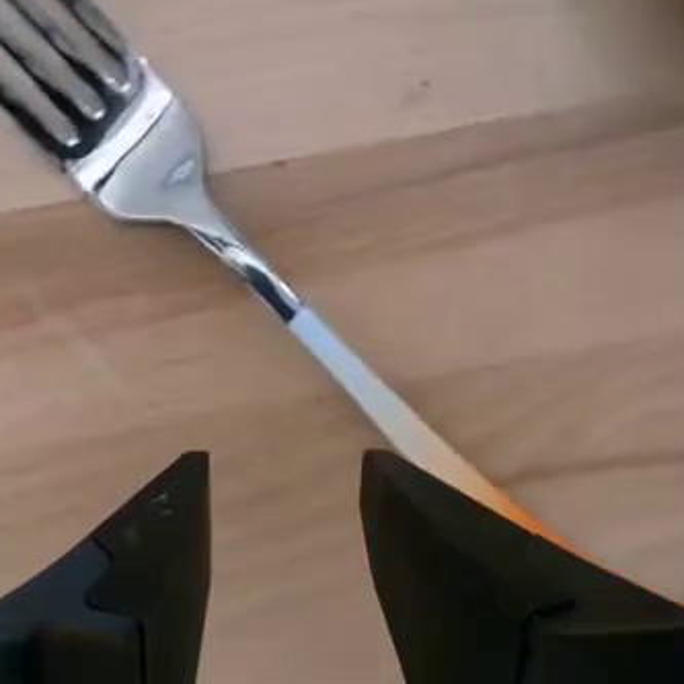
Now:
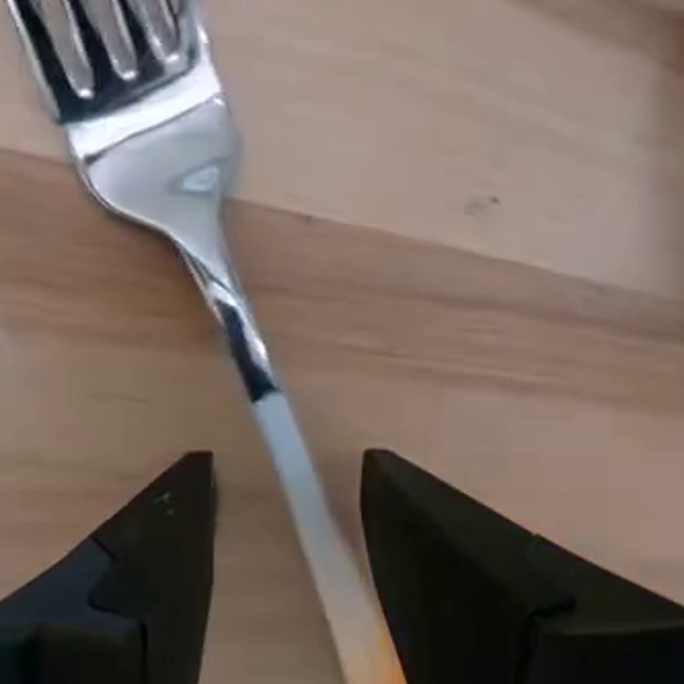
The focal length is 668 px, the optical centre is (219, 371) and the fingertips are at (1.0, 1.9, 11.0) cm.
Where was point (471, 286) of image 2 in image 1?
[434, 160]
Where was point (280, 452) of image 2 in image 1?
[331, 355]
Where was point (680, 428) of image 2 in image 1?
[674, 205]
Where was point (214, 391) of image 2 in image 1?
[260, 325]
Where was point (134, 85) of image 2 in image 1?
[106, 119]
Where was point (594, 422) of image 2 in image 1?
[590, 230]
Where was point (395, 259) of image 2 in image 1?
[363, 165]
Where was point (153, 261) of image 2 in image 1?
[171, 247]
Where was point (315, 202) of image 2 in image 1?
[280, 148]
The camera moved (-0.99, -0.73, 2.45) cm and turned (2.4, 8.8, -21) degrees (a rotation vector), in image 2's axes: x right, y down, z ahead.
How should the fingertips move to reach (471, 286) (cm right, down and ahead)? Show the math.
Match in image 1: (434, 160)
Lens distortion: small
With the camera's turn undone = (434, 160) rotated by (-2.4, -8.8, 21) degrees = (378, 266)
Parallax in x = 378 − 471 = -93 px
Pixels from centre = 378 − 219 = 159 px
Depth = (focal length × move right − pixels from centre × move ahead) / parallax = (668 × (-0.99) − 159 × 2.45) / (-93) = (-661.32 − 389.55) / (-93) = -1050.87 / (-93) = 11.3 cm
Right of the camera = (x − centre x) × depth / focal length = (471 − 219) × 11.3 / 668 = 4.3 cm
Down from the camera = (y − centre y) × depth / focal length = (286 − 371) × 11.3 / 668 = -1.4 cm
From the fingertips = (right, down, depth) − fingertips = (4.3, -1.4, 11.3) − (1.0, 1.9, 11.0) = (3.3, -3.3, 0.3) cm
Between the fingers? no
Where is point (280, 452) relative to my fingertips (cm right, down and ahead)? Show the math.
Match in image 1: (331, 355)
Lens distortion: small
With the camera's turn undone = (331, 355) rotated by (-2.4, -8.8, 21) degrees = (223, 405)
Parallax in x = 223 − 280 = -57 px
Pixels from centre = 223 − 219 = 4 px
Depth = (focal length × move right − pixels from centre × move ahead) / parallax = (668 × (-0.99) − 4 × 2.45) / (-57) = (-661.32 − 9.8) / (-57) = -671.12 / (-57) = 11.8 cm
Right of the camera = (x − centre x) × depth / focal length = (280 − 219) × 11.8 / 668 = 1.1 cm
Down from the camera = (y − centre y) × depth / focal length = (452 − 371) × 11.8 / 668 = 1.4 cm
From the fingertips = (right, down, depth) − fingertips = (1.1, 1.4, 11.8) − (1.0, 1.9, 11.0) = (0.1, -0.5, 0.8) cm
Between the fingers? maybe
